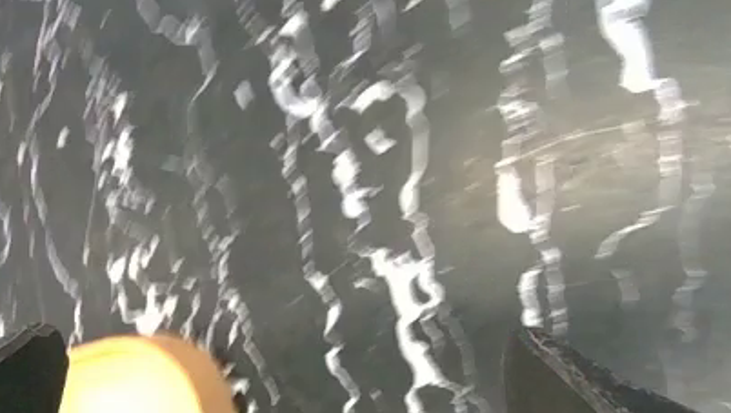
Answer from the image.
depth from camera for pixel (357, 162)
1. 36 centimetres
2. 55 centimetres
1
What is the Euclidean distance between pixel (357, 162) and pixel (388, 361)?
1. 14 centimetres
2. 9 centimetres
2
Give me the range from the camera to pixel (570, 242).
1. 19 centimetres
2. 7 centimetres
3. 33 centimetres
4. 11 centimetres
3
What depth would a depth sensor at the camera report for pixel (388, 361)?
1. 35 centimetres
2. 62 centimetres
1
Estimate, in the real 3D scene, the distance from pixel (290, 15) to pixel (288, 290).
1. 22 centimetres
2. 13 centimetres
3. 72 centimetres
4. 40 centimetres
2
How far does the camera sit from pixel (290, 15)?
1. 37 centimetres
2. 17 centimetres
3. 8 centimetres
1
